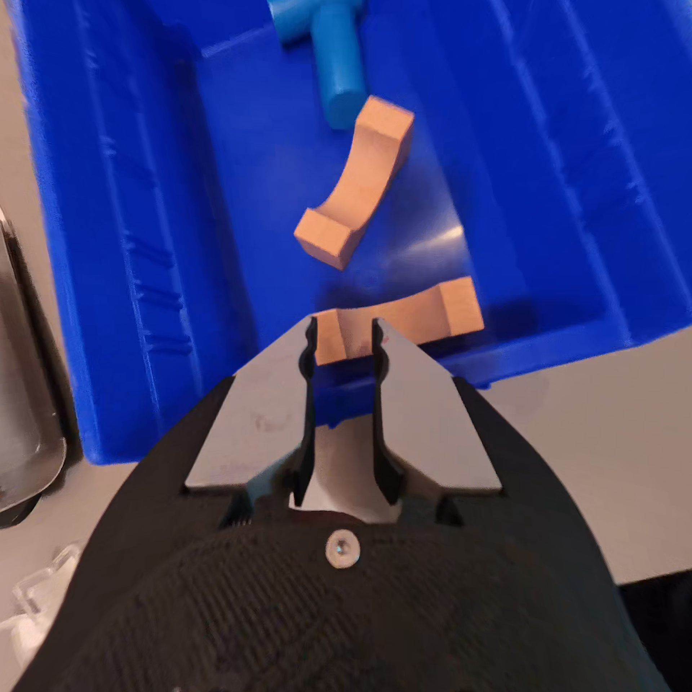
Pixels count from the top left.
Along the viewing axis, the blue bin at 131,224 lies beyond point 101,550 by 8 centimeters.
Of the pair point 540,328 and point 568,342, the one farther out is point 540,328.
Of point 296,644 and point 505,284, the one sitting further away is point 505,284.
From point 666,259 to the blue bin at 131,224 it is 22 centimeters.
